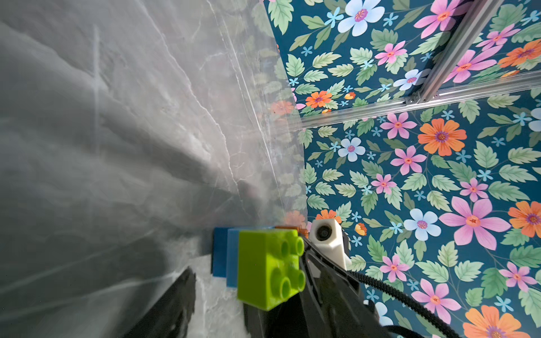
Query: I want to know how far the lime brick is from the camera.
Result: 0.084 m
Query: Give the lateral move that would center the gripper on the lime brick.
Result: right: 0.004 m
